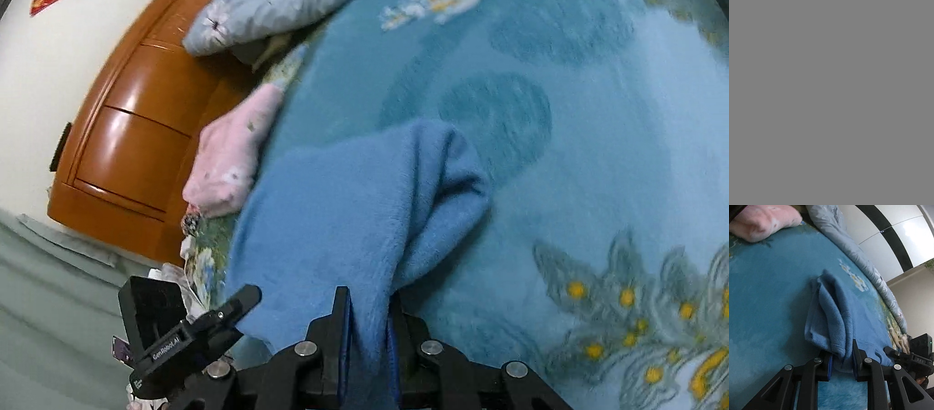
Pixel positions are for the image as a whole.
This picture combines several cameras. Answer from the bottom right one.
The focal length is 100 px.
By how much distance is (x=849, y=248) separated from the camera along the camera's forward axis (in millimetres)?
508

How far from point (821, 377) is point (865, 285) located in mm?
497

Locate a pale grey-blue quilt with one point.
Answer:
[855,252]

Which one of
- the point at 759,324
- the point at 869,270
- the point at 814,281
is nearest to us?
the point at 759,324

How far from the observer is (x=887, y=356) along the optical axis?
17.6 centimetres

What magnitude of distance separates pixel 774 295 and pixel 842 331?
0.339ft

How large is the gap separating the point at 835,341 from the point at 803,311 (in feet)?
0.26

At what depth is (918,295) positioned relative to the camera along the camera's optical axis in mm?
2040

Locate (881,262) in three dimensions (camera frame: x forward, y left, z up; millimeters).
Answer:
(1578, -962, 929)

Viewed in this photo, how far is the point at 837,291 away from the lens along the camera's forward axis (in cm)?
13.0

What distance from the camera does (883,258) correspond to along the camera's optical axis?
1512 millimetres

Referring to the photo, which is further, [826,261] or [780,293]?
[826,261]

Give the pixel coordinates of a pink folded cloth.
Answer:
(764, 222)

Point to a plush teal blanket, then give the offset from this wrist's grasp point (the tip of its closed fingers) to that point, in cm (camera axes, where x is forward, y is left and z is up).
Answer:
[761, 299], offset (-2.6, 10.4, 5.8)

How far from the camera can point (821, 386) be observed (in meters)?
0.10

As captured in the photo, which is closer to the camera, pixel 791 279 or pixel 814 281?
pixel 791 279

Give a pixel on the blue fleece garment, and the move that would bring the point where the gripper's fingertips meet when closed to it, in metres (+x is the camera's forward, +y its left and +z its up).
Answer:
(833,315), offset (-0.024, 0.011, 0.037)

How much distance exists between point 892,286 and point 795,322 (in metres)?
3.88

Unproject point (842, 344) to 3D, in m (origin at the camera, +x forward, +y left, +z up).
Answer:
(0.087, -0.011, -0.035)

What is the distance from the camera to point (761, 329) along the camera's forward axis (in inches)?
3.42

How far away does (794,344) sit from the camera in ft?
0.36
